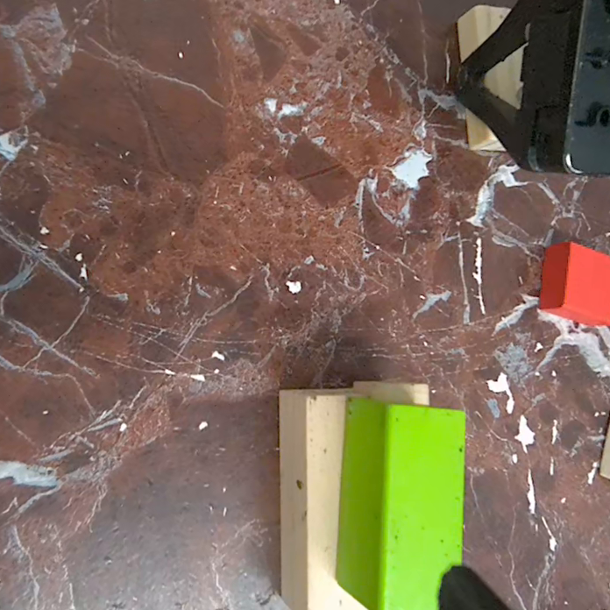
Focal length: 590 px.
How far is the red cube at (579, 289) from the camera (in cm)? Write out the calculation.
Real size ≈ 3.2 cm
Edge pixels: (576, 321), (585, 247)
Size in pixels = √((585 − 576)² + (321 − 247)²) = 75 px
Depth = focal length × real size ÷ size in pixels = 590 × 3.2 ÷ 75 = 25.2 cm
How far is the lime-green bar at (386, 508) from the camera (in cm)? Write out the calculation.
Real size ≈ 3.9 cm
Edge pixels: (340, 506), (463, 512)
Size in pixels = √((463 − 340)² + (512 − 506)²) = 123 px
Depth = focal length × real size ÷ size in pixels = 590 × 3.9 ÷ 123 = 18.7 cm
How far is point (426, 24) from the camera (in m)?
0.280
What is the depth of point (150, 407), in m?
0.225
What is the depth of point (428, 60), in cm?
27.8
